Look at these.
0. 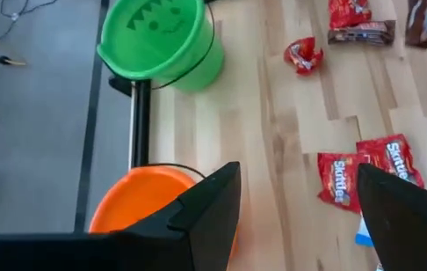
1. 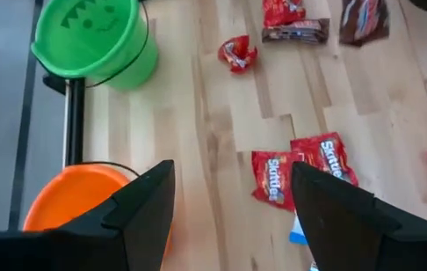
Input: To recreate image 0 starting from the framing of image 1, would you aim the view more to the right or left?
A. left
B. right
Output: A.
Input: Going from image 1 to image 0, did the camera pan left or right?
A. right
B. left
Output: B.
